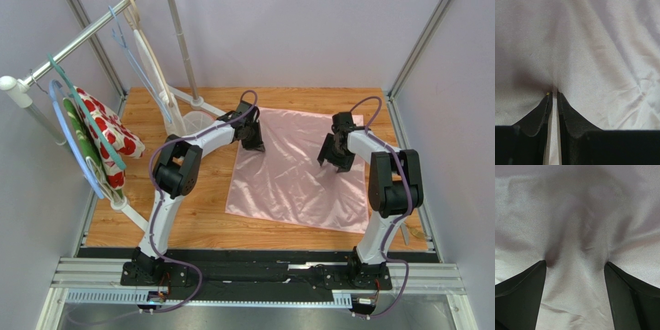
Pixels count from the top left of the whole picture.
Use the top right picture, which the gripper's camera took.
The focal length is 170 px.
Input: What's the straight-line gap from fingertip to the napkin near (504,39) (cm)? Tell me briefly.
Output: Looks like 6.5cm.
